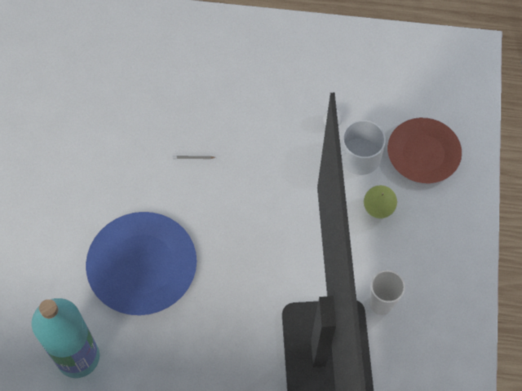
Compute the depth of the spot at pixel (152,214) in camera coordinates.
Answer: 2.06 m
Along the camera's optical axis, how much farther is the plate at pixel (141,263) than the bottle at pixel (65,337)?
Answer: 0.31 m
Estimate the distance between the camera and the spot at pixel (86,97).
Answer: 2.19 m
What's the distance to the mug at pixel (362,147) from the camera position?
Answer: 2.14 m
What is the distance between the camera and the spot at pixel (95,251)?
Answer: 2.02 m
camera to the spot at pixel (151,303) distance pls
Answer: 1.98 m
